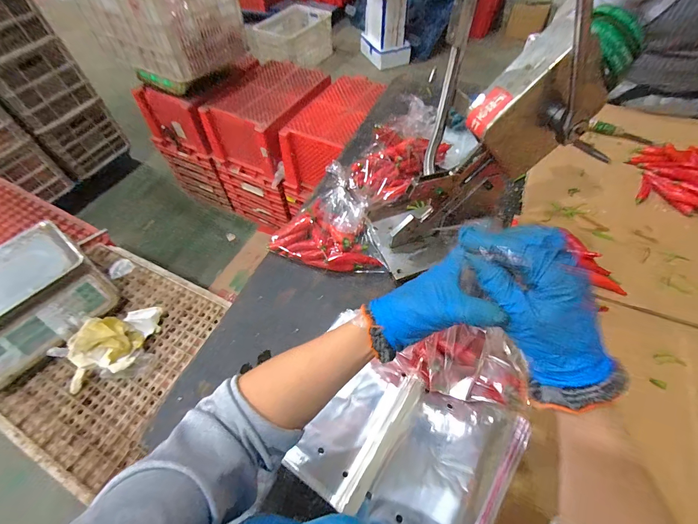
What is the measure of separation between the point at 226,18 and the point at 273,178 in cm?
65.3

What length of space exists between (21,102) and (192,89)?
2.888ft

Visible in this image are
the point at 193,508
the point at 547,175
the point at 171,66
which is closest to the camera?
the point at 193,508

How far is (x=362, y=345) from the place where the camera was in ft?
0.991

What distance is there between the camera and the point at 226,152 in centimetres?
148.4

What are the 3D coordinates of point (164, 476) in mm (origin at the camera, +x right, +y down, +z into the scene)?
(-133, 154, 231)

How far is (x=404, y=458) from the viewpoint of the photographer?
17.66 inches

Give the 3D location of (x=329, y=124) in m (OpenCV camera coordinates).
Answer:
(-0.078, -0.562, 1.315)

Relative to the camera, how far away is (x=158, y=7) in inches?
43.72

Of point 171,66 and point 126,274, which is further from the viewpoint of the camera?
point 171,66

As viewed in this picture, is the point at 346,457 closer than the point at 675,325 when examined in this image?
Yes

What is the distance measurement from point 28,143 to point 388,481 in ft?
7.144

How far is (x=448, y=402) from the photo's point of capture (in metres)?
0.491

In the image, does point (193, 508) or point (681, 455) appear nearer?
point (193, 508)

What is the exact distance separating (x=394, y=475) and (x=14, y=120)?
215.7 centimetres

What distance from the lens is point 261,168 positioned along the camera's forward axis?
1.459m

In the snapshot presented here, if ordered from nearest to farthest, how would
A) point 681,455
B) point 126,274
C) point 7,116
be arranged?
point 681,455
point 126,274
point 7,116

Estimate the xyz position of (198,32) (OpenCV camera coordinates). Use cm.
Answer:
(-58.4, -89.3, 124.9)

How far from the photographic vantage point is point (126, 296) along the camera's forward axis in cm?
86.9

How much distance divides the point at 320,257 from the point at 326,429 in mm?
305

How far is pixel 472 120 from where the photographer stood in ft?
1.600

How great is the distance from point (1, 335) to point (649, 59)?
1652 mm

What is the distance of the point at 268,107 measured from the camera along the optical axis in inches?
54.20
